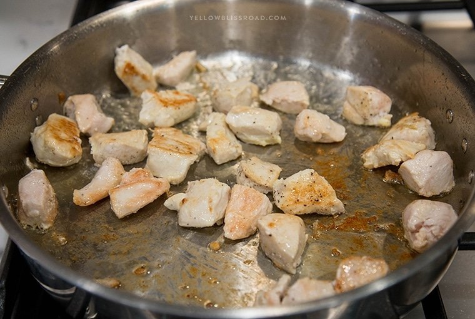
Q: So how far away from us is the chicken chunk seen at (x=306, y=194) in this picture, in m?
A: 0.533
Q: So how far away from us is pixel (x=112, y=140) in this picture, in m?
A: 0.568
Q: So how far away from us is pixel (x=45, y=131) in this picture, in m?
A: 0.565
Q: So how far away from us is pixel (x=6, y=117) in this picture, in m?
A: 0.546
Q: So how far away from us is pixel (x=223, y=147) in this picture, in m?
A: 0.569
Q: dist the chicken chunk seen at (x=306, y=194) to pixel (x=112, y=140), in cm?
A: 13.5
